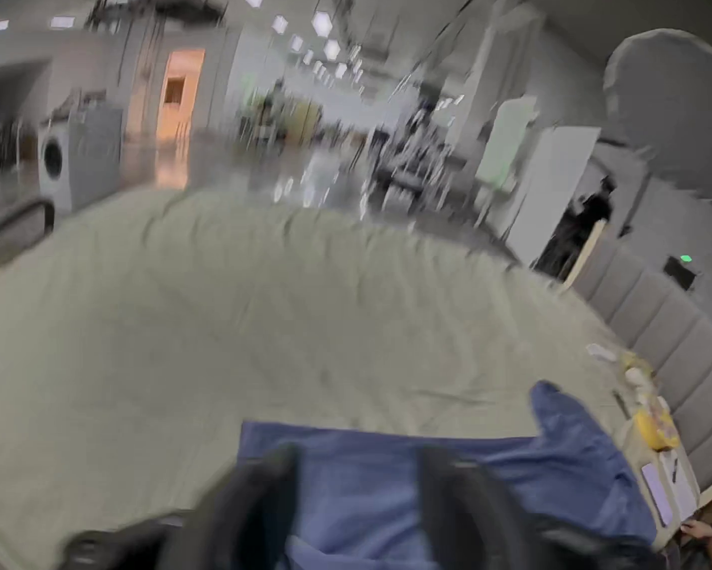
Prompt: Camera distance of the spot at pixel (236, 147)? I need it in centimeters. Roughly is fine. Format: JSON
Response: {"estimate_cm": 487}

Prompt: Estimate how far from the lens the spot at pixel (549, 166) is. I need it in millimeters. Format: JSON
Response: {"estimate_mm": 2677}

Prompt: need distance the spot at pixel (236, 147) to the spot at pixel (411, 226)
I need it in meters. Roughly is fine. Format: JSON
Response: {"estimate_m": 4.03}

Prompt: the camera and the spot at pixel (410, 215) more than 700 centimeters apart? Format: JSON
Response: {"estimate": false}

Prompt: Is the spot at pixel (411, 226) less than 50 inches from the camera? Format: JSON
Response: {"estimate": false}

